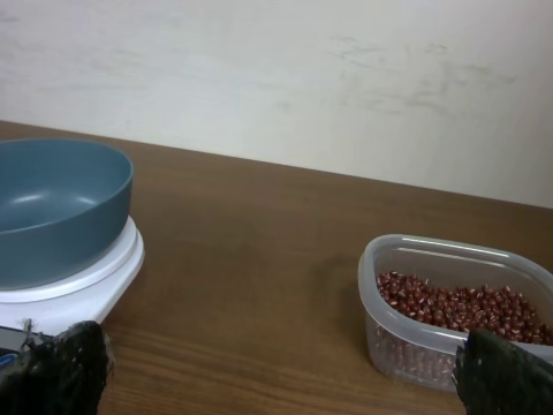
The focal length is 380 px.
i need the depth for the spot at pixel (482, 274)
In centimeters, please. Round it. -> ~33cm
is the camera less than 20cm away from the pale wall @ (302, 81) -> Nope
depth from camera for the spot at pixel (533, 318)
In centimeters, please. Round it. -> ~29cm
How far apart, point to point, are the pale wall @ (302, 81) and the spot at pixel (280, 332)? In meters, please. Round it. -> ~0.39m
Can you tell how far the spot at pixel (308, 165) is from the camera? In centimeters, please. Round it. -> ~63cm
